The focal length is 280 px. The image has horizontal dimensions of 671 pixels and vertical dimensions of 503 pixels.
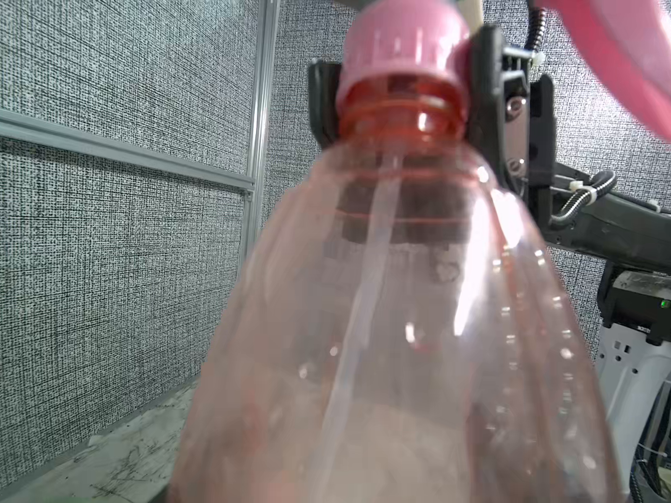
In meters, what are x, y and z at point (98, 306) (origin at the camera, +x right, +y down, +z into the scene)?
(-0.399, 0.088, 0.505)

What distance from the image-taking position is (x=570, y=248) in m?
0.25

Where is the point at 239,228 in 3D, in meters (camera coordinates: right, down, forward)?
(-0.263, -0.060, 0.805)

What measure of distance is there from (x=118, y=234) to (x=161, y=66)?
294 mm

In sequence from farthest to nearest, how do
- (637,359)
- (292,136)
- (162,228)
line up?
1. (292,136)
2. (162,228)
3. (637,359)

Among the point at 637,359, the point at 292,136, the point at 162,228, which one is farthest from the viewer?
the point at 292,136

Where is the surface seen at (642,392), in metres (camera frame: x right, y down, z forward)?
(0.350, 0.150, 0.289)

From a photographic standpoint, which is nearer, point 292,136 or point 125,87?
point 125,87

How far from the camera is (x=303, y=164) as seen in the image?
76.4 centimetres

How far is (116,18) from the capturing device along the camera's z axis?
462mm

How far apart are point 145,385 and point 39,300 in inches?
10.15

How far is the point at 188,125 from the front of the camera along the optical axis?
61.0 centimetres

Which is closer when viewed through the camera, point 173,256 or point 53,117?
point 53,117

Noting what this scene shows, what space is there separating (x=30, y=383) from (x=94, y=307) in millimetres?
117

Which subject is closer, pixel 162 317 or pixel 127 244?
pixel 127 244

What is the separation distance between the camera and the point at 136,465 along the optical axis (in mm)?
451

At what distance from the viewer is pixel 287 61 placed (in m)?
0.77

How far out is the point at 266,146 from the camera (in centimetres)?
80.4

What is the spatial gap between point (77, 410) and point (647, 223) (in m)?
0.83

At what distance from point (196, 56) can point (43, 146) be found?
32.5cm

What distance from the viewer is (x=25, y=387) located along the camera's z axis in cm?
43.2

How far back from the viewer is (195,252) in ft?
2.22

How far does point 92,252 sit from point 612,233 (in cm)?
70.3
